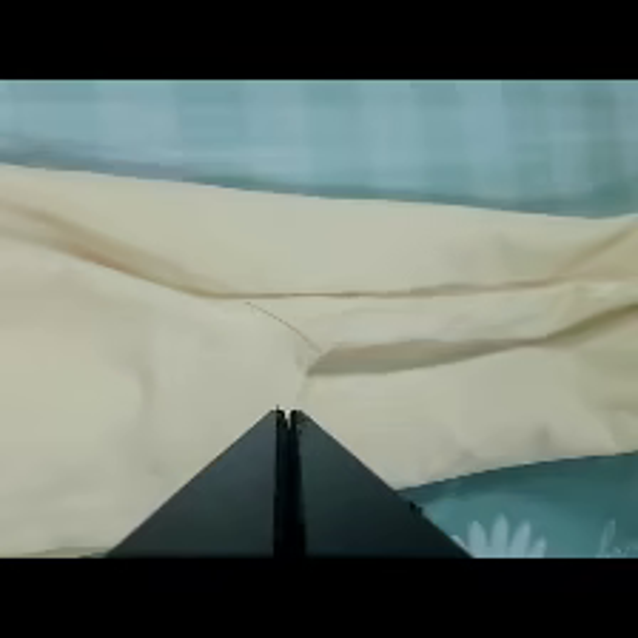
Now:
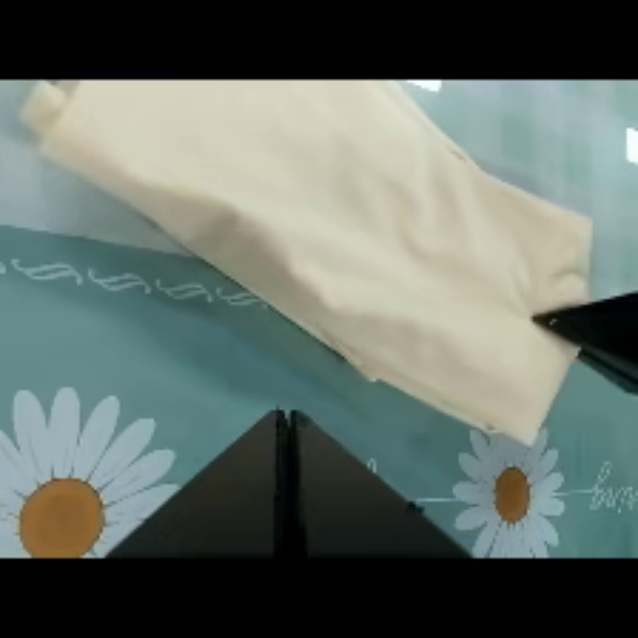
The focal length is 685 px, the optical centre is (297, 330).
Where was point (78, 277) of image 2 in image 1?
out of view
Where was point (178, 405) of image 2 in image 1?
out of view
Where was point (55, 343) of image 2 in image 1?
out of view
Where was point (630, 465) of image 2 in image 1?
out of view
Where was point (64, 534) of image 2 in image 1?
out of view
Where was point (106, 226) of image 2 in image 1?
out of view
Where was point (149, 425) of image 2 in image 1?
out of view
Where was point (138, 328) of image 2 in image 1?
out of view
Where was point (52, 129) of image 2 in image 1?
out of view
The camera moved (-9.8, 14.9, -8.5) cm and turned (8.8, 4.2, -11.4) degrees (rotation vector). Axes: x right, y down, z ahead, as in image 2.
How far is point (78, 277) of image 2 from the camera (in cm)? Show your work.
Same point in image 1: out of view, so can't triangulate
Depth by eye ≈ 32.4 cm
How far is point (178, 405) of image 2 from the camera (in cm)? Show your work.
Same point in image 1: out of view, so can't triangulate
Depth by eye ≈ 34.6 cm
